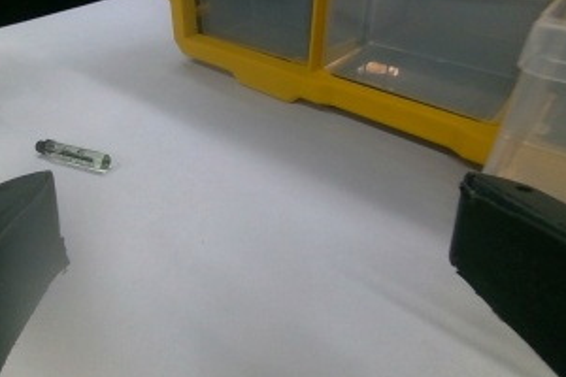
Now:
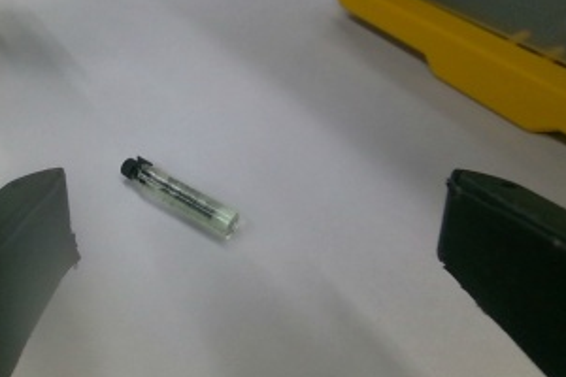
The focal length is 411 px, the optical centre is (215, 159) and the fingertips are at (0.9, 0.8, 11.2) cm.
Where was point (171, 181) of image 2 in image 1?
[67, 147]
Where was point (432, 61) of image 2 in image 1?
[237, 74]
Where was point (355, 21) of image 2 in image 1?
[194, 62]
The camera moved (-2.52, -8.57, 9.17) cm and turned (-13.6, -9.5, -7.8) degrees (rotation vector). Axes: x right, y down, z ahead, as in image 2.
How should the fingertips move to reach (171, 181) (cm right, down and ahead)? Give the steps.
Match in image 1: (67, 147)
Lens distortion: small
With the camera's turn undone = (67, 147) rotated by (13.6, 9.5, 7.8) degrees = (146, 34)
Shift in y = 34 - 181 = -147 px
Pixels from centre = 34 - 159 = -125 px
Depth = (focal length × move down - pixels from centre × move ahead) / shift = (411 × (-8.57) - (-125) × 9.17) / (-147) = (-3522.27 - (-1146.25)) / (-147) = -2376.02 / (-147) = 16.2 cm
Right of the camera = (x - centre x) × depth / focal length = (171 - 215) × 16.2 / 411 = -1.7 cm
Down from the camera = (y - centre y) × depth / focal length = (181 - 159) × 16.2 / 411 = 0.9 cm
From the fingertips = (right, down, depth) - fingertips = (-1.7, 0.9, 16.2) - (0.9, 0.8, 11.2) = (-2.6, 0.1, 5.0) cm
If I closed now, would that point be between the fingertips? no
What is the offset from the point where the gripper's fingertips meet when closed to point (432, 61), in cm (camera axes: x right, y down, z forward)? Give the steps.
Match in image 1: (237, 74)
Lens distortion: small
With the camera's turn undone = (237, 74) rotated by (13.6, 9.5, 7.8) degrees = (331, -30)
Shift in x = 331 - 432 = -101 px
Pixels from centre = 331 - 215 = 116 px
Depth = (focal length × move right - pixels from centre × move ahead) / shift = (411 × (-2.52) - 116 × 9.17) / (-101) = (-1035.72 - 1063.72) / (-101) = -2099.44 / (-101) = 20.8 cm
Right of the camera = (x - centre x) × depth / focal length = (432 - 215) × 20.8 / 411 = 11.0 cm
Down from the camera = (y - centre y) × depth / focal length = (61 - 159) × 20.8 / 411 = -5.0 cm
From the fingertips = (right, down, depth) - fingertips = (11.0, -5.0, 20.8) - (0.9, 0.8, 11.2) = (10.1, -5.8, 9.6) cm
If I closed now, would that point be between the fingertips? no
